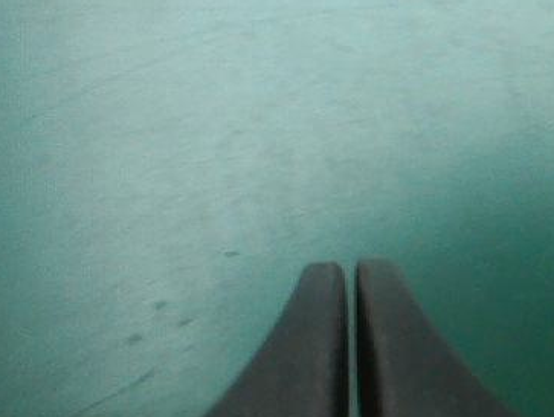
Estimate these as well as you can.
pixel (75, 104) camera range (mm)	292
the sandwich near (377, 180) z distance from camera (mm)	No sandwich in view.
